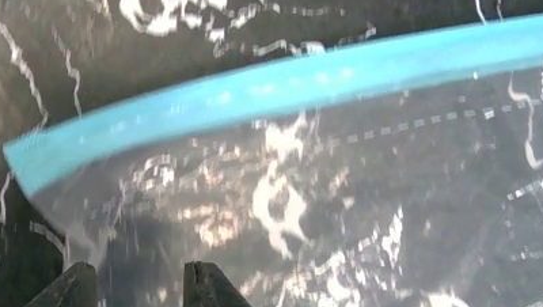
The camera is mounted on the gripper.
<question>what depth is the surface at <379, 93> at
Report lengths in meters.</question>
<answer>0.191 m</answer>
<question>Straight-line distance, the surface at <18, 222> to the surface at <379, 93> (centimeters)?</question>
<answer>11.6 cm</answer>
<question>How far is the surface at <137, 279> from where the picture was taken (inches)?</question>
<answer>6.8 in</answer>
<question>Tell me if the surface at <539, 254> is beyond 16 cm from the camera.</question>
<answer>Yep</answer>
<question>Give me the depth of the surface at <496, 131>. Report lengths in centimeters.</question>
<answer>20.8 cm</answer>
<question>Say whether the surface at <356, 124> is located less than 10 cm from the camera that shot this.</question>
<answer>Nope</answer>
